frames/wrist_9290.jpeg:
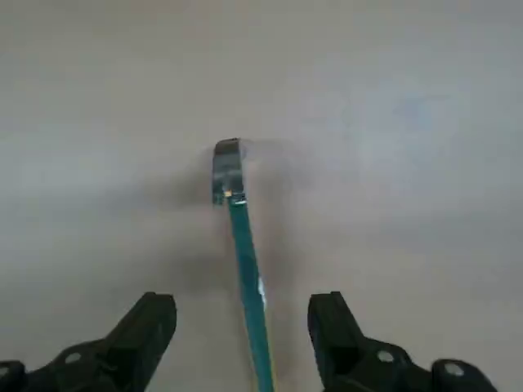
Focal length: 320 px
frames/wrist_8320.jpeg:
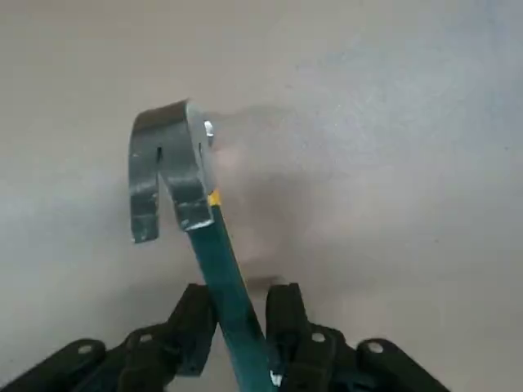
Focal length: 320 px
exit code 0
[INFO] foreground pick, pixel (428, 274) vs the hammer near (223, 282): The hammer near (223, 282)
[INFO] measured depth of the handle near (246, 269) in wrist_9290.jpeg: 28.3cm
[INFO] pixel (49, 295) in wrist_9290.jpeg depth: 33.1cm
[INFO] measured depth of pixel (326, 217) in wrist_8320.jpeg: 18.6cm
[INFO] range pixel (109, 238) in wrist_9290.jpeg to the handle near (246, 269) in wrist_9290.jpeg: 15.0cm
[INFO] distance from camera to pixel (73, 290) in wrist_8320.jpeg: 19.5cm
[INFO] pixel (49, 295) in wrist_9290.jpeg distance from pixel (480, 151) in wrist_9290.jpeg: 46.1cm
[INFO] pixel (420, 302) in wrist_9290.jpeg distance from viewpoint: 31.9cm
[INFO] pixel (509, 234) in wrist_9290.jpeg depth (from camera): 31.0cm
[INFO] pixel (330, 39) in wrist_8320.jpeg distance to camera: 17.8cm
